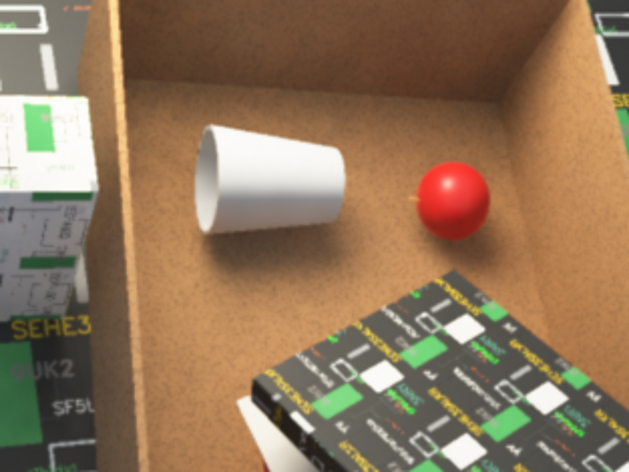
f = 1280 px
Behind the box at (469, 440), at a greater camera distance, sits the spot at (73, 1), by 31.0 cm.
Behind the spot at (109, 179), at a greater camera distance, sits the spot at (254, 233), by 15.8 cm.
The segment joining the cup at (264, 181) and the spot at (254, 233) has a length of 7.8 cm.
